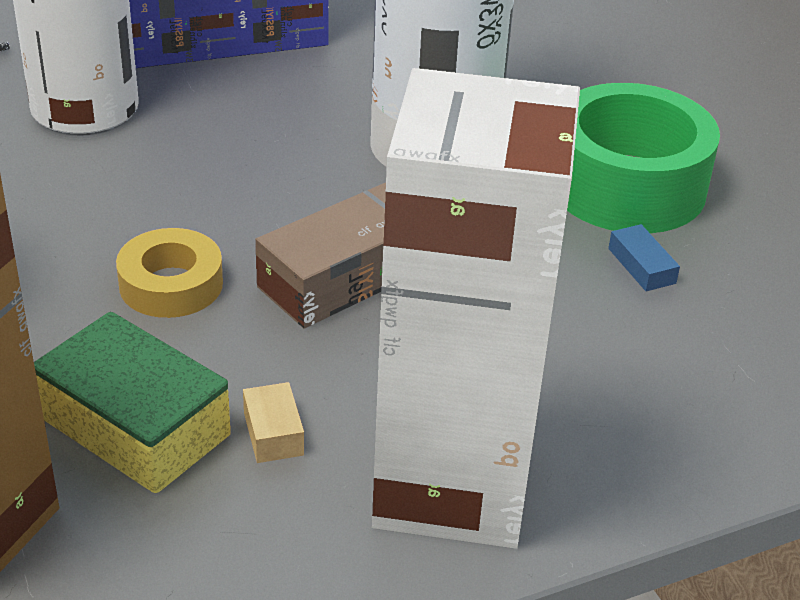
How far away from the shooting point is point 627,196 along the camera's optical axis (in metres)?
0.85

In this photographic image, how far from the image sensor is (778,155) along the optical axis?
943mm

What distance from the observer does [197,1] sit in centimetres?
97.8

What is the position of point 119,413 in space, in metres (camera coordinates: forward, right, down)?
(0.668, -0.137, 0.056)

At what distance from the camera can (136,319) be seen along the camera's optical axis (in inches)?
30.81

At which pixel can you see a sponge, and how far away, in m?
[133,400], 0.675 m

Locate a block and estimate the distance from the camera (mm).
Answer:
[273, 422], 699 mm

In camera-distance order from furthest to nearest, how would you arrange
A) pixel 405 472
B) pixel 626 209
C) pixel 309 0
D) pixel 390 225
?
pixel 309 0, pixel 626 209, pixel 405 472, pixel 390 225

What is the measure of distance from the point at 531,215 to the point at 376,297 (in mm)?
279

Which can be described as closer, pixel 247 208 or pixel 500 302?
pixel 500 302

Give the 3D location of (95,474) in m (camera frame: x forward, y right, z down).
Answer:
(0.690, -0.154, 0.088)

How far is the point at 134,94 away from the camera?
93.7cm

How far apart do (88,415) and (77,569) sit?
3.11 inches

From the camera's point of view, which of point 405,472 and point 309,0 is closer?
point 405,472

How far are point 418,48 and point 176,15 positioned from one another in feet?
0.74

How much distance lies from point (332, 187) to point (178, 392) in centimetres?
25.1

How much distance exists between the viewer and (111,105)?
91.7 centimetres

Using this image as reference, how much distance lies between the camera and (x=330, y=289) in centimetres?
77.8

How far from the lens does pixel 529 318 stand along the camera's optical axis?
570mm
